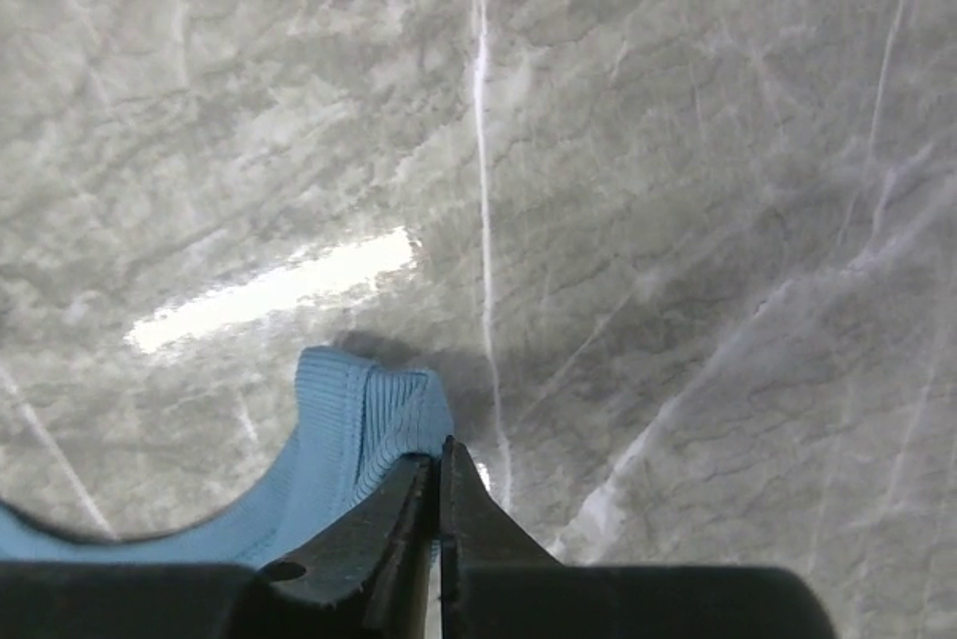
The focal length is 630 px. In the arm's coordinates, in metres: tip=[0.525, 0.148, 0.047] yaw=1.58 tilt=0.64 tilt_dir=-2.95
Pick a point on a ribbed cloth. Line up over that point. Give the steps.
Ribbed cloth: pixel (368, 415)
Going straight down, the gripper lands at: (455, 419)
Offset right in the picture ≈ -0.021 m
Offset up in the picture ≈ 0.004 m
Picture right, in the arm's axes = (cos(yaw), sin(yaw)) = (cos(1.58), sin(1.58)) = (-0.009, 1.000)
Picture up, in the arm's axes = (-sin(yaw), cos(yaw)) = (-1.000, -0.009)
Move = offset right * picture right + offset up * picture up = -0.021 * (-0.009, 1.000) + 0.004 * (-1.000, -0.009) = (-0.004, -0.021) m
Target = tip + move = (0.525, 0.148) + (-0.004, -0.021) = (0.521, 0.127) m
Distance to move = sqrt((-0.004)^2 + (-0.021)^2) = 0.021 m
Lined up before moving (within 0.02 m)? 0.021 >= 0.02, so no
